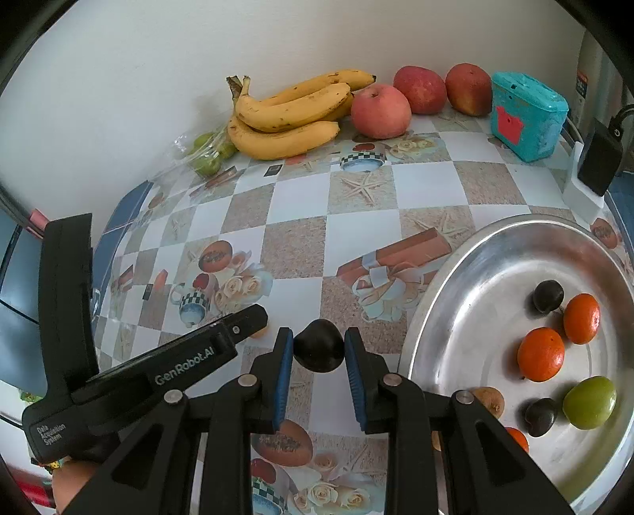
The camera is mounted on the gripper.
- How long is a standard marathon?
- A standard marathon is about 42.2 kilometres long.
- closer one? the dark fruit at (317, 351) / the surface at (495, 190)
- From the camera's viewpoint, the closer of the dark fruit at (317, 351) and the surface at (495, 190) is the dark fruit at (317, 351).
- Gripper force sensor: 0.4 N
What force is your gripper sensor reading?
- 0.4 N
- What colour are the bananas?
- The bananas are yellow.
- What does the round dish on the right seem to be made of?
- Shiny metal
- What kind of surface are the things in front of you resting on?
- They are on a table with a checked, patterned covering.
